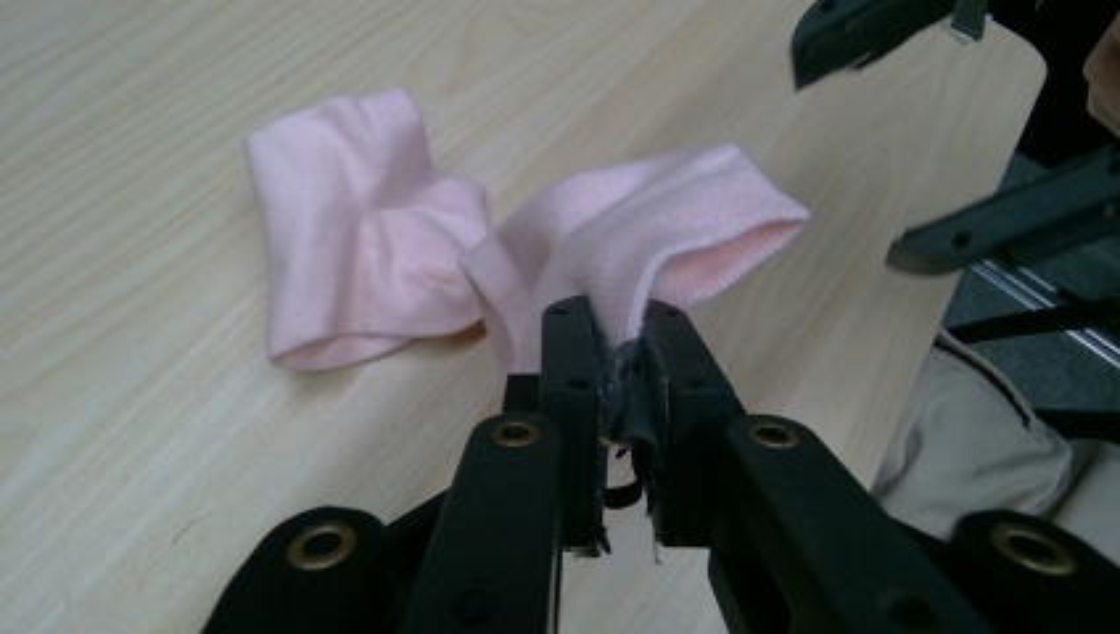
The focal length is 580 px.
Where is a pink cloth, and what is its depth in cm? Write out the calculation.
Location: (376, 220)
Opposite edges: (356, 97), (385, 349)
Size in pixels = sqrt((385 - 356)^2 + (349 - 97)^2) = 254 px
Real size: about 9.0 cm
Distance = focal length * real size / size in pixels = 580 * 9.0 / 254 = 20.6 cm
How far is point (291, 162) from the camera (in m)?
0.194
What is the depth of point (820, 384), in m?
0.233
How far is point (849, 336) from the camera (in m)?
0.246
